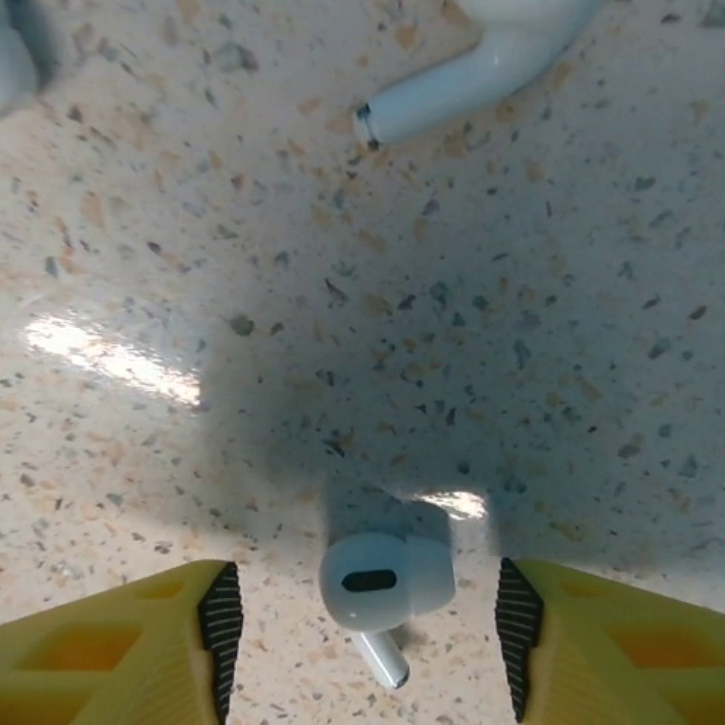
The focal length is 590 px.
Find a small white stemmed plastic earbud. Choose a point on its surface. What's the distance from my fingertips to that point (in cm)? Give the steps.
Where the fingertips would meet: at (367, 588), depth: about 9.3 cm
Small white stemmed plastic earbud: at (381, 580), depth: about 9.4 cm
Forward = object depth - fingertip depth = 9.4 - 9.3 = 0.1 cm
Right of the fingertips: about 0.2 cm
Down from the fingertips: about -0.1 cm
Total distance = sqrt(forward^2 + right^2 + down^2) = sqrt(0.1^2 + 0.2^2 + (-0.1)^2) = 0.2 cm
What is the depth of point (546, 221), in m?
0.080
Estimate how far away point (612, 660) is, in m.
0.060
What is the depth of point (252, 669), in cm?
11.6
